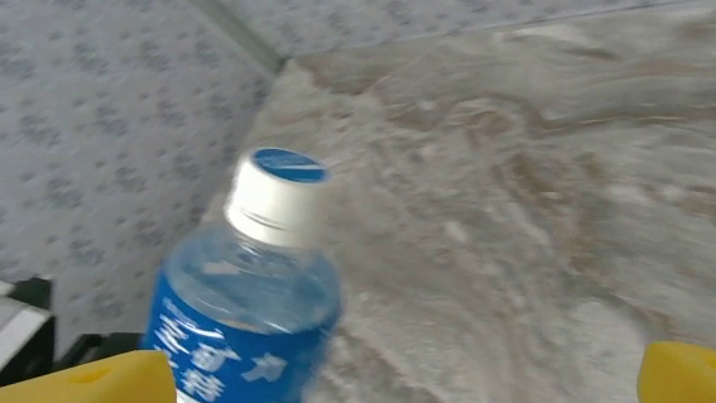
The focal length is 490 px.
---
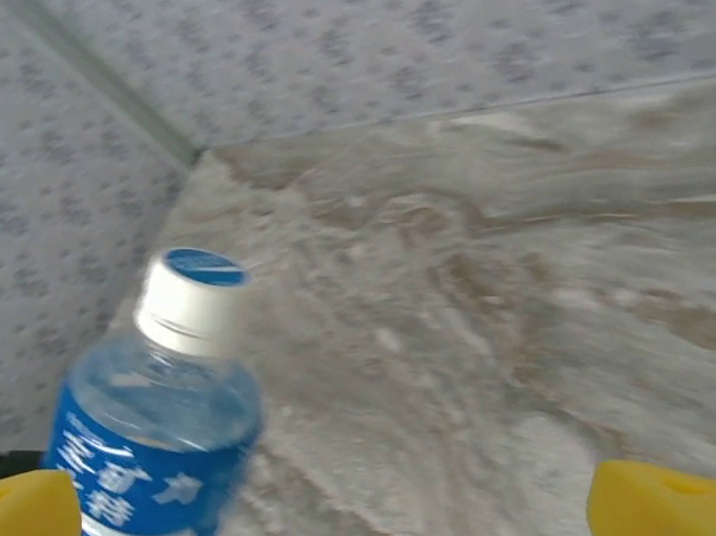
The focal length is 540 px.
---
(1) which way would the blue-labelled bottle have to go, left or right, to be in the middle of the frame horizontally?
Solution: right
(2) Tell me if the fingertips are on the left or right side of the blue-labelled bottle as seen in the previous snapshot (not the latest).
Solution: right
